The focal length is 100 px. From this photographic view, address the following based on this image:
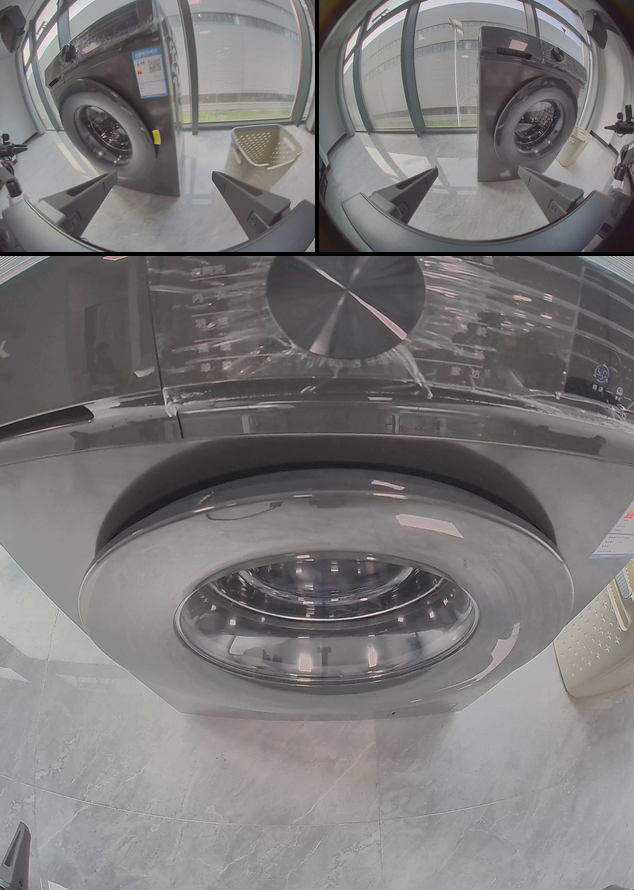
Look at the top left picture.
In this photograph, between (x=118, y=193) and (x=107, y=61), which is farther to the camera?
(x=118, y=193)

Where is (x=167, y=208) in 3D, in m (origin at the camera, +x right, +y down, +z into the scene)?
(0.051, 0.477, 0.488)

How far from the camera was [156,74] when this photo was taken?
0.664 feet

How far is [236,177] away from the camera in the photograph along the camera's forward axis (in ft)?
1.204

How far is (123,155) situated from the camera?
0.482 m

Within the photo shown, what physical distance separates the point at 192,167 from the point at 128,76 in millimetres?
721

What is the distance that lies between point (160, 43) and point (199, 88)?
80.9 centimetres

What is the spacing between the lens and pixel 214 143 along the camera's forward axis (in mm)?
856

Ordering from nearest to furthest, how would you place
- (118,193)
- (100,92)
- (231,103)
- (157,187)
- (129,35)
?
1. (129,35)
2. (100,92)
3. (157,187)
4. (118,193)
5. (231,103)

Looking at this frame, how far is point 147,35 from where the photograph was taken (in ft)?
0.515

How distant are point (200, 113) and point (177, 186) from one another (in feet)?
2.618

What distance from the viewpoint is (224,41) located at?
0.561m

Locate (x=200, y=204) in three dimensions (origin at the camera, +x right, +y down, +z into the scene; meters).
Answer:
(0.237, 0.450, 0.465)

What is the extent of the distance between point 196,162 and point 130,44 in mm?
802

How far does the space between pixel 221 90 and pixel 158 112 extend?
879 millimetres

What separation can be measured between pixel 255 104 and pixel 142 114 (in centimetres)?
124.3

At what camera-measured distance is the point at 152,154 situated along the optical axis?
0.337m

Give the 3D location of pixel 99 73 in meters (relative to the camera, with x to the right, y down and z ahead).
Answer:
(-0.159, -0.140, 0.230)

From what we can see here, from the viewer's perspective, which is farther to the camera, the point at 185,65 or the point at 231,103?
the point at 231,103

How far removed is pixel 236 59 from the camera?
61.9 centimetres

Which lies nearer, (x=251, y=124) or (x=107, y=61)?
(x=107, y=61)

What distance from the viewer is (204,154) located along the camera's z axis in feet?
2.557

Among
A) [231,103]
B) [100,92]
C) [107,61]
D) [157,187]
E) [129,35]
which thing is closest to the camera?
[129,35]
